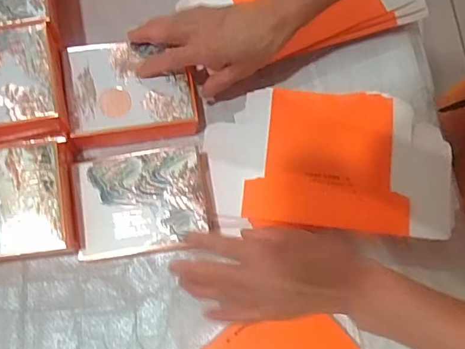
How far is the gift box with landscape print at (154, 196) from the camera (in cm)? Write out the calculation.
Endpoints: (78, 210), (212, 188)
True span ≈ 13.7 cm
Span in pixels = √((212 - 78)² + (210 - 188)²) = 136 px
Focal length ≈ 480 px
Distance from the camera = focal length · true span / span in pixels = 480 · 13.7 / 136 = 48.4 cm
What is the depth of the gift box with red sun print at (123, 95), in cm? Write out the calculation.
Endpoints: (66, 95), (197, 95)
True span ≈ 13.9 cm
Span in pixels = 197 - 66 = 131 px
Distance from the camera = focal length · true span / span in pixels = 480 · 13.9 / 131 = 50.9 cm
